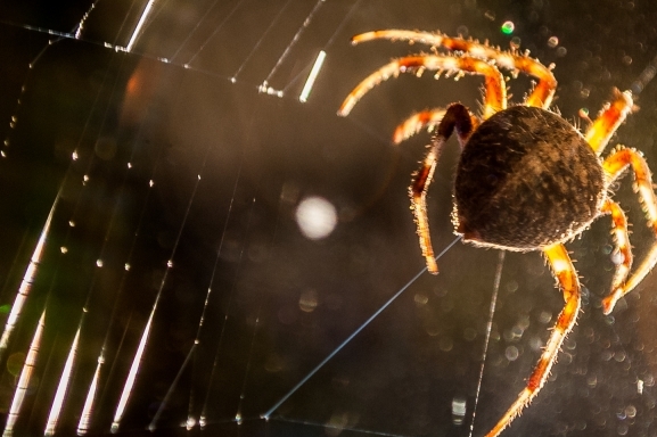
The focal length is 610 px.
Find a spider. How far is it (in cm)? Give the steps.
Pixel: (524, 176)
Edges: (428, 33), (609, 310)
Span in pixels = sqrt((609 - 428)^2 + (310 - 33)^2) = 331 px
Physical span: about 2.5 cm
Depth = focal length * physical span / span in pixels = 610 * 2.5 / 331 = 4.6 cm
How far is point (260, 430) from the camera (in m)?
0.058
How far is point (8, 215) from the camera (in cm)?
4.8
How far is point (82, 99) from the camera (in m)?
0.053
